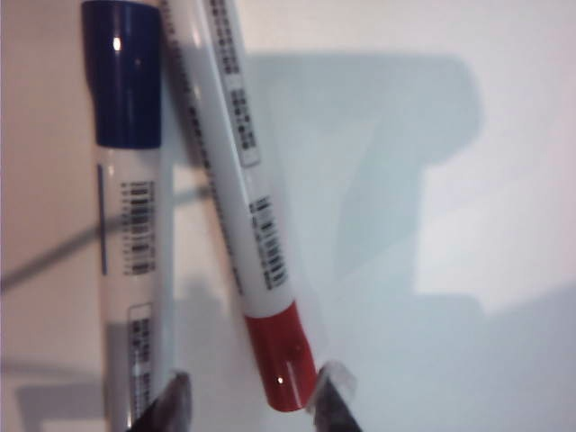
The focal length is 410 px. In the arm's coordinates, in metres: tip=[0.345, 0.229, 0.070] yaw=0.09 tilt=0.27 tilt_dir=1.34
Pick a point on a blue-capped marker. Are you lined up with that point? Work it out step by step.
Blue-capped marker: at (121, 29)
Where the gripper would land: (256, 337)
Error right in the picture ≈ -0.028 m
Error up in the picture ≈ 0.076 m
Picture right, in the arm's axes = (cos(yaw), sin(yaw)) = (cos(0.09), sin(0.09)) = (0.996, 0.090)
Picture up, in the arm's axes = (-sin(yaw), cos(yaw)) = (-0.090, 0.996)
Move = error right × picture right + error up × picture up = -0.028 × (0.996, 0.090) + 0.076 × (-0.090, 0.996) = (-0.035, 0.073) m
New position = tip + move = (0.345, 0.229) + (-0.035, 0.073) = (0.310, 0.302) m
Distance to move = √((-0.035)² + 0.073²) = 0.081 m
Lined up (within 0.02 m)? 0.081 ≥ 0.02, so no
